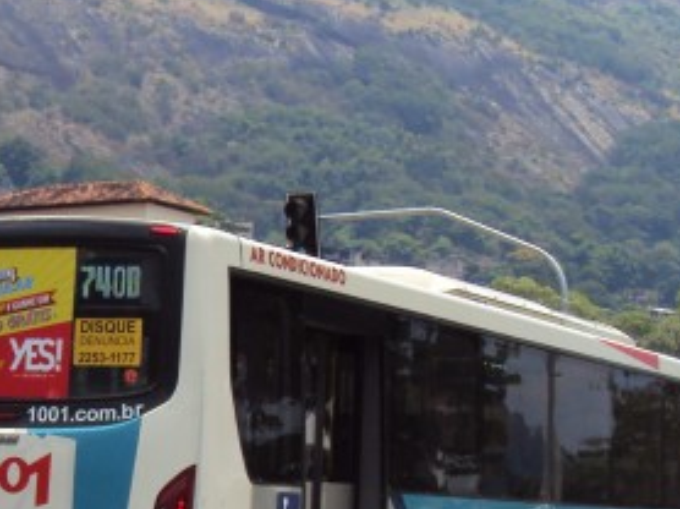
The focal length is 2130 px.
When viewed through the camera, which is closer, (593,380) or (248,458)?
(248,458)

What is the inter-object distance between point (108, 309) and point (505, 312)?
15.7 ft

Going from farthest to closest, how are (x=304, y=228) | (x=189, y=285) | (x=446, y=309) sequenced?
1. (x=304, y=228)
2. (x=446, y=309)
3. (x=189, y=285)

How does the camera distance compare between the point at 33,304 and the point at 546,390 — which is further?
the point at 546,390

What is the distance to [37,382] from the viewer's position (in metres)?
12.1

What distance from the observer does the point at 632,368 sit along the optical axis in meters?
18.4

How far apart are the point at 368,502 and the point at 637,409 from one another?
5472 millimetres

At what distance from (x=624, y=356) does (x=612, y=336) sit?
0.53 metres

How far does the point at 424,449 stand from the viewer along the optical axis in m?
14.3

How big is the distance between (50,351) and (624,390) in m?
7.31

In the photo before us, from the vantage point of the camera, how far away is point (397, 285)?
14084 mm

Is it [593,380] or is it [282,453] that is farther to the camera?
[593,380]

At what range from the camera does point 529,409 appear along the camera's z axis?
16123 millimetres

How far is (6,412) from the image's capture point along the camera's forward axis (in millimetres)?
12161

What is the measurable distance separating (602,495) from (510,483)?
6.84 feet

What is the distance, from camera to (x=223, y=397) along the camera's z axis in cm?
1200

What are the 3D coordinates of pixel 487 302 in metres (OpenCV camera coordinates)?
(1.14, 0.37, 16.41)

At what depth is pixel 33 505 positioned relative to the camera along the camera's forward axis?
1197 centimetres

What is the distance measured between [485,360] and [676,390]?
4.56 metres

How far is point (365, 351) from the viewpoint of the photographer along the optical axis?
13.8 meters

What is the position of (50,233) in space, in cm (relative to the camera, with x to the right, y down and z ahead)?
(-168, -12, 1234)

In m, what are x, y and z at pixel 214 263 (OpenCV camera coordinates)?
(-0.72, 0.05, 12.10)

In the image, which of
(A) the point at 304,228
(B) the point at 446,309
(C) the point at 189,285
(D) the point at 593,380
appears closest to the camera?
(C) the point at 189,285
